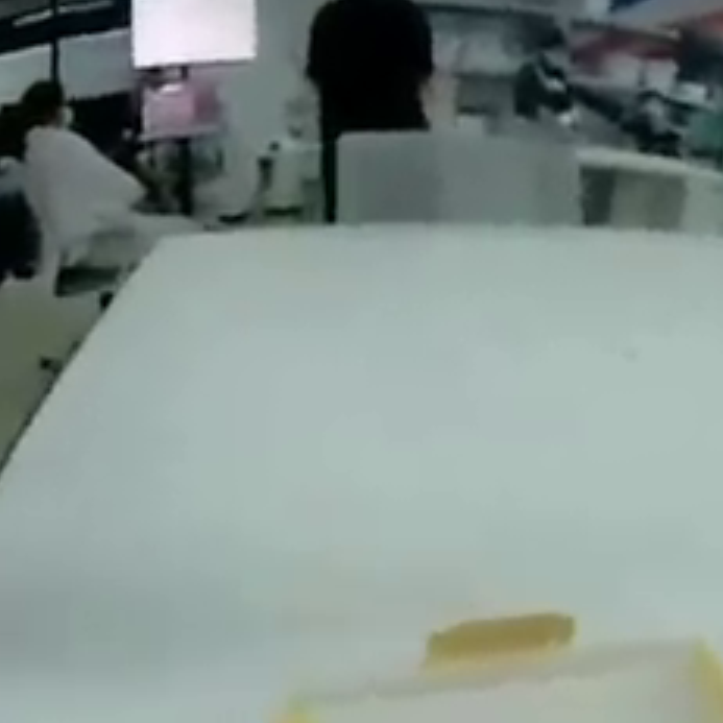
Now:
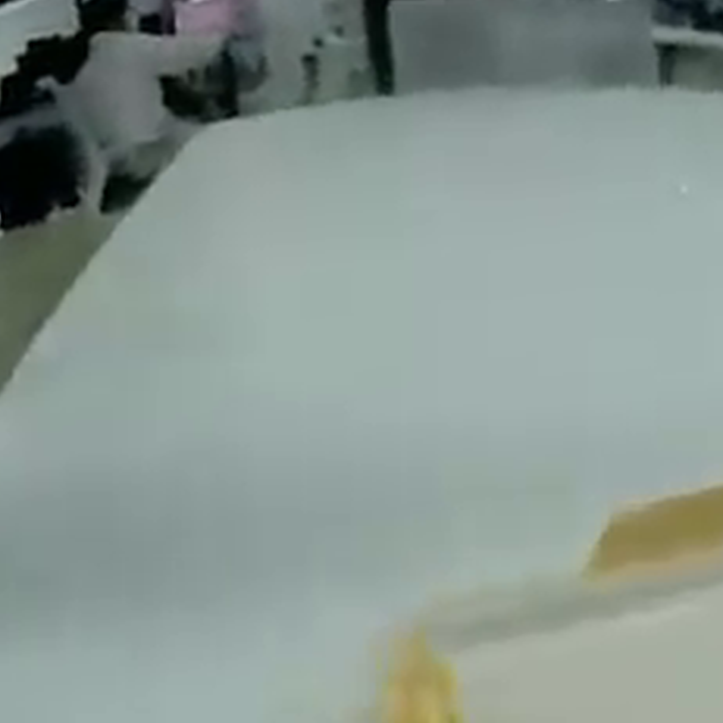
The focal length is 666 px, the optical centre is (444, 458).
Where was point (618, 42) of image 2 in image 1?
[548, 177]
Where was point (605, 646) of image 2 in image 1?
[432, 716]
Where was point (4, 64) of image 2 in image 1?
out of view
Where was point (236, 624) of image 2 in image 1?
[180, 686]
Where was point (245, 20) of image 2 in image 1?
[209, 115]
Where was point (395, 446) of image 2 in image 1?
[300, 568]
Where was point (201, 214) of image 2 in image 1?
[156, 339]
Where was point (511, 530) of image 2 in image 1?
[376, 635]
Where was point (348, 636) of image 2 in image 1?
[258, 699]
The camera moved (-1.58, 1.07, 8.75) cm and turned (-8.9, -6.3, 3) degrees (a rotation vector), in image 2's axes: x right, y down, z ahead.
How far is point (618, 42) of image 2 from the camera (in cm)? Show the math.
In image 1: (548, 177)
Lens distortion: too large to triangulate
Estimated depth ≈ 89.9 cm
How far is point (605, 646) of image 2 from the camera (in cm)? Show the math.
In image 1: (432, 716)
Lens distortion: too large to triangulate
Estimated depth ≈ 16.8 cm
